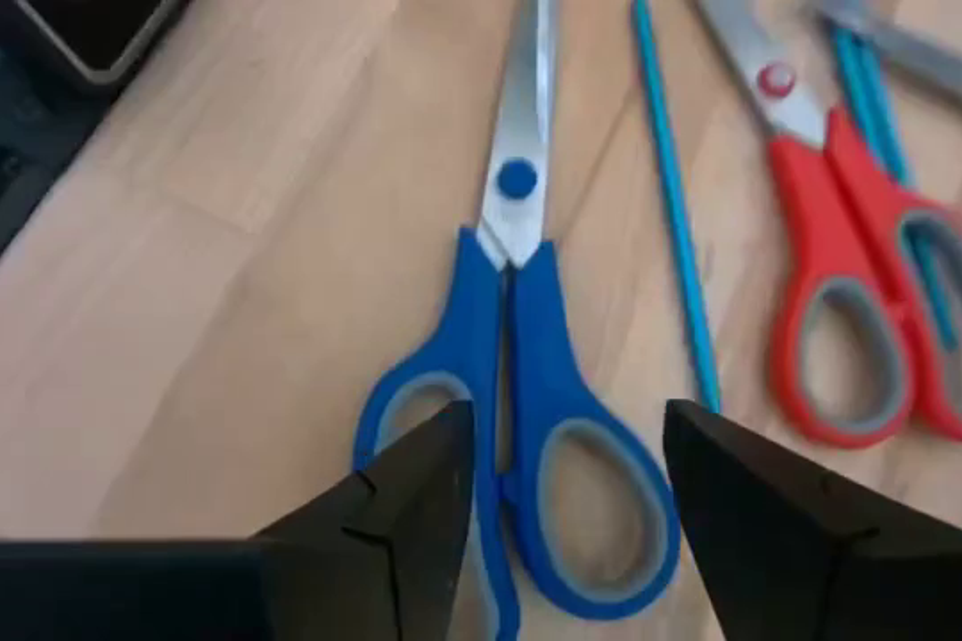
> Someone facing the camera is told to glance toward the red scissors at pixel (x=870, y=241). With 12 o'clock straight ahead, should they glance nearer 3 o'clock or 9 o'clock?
9 o'clock
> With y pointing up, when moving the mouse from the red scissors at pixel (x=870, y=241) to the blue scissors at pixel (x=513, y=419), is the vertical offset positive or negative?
negative
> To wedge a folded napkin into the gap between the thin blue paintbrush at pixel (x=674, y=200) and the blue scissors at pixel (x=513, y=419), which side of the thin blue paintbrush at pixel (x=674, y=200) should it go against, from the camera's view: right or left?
left
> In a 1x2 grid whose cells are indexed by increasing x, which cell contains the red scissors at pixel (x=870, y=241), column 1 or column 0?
column 1
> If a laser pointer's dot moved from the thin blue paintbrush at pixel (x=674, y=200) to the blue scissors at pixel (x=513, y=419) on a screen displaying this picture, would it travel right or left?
left
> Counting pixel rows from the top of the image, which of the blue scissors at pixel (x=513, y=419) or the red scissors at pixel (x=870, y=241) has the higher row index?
the blue scissors
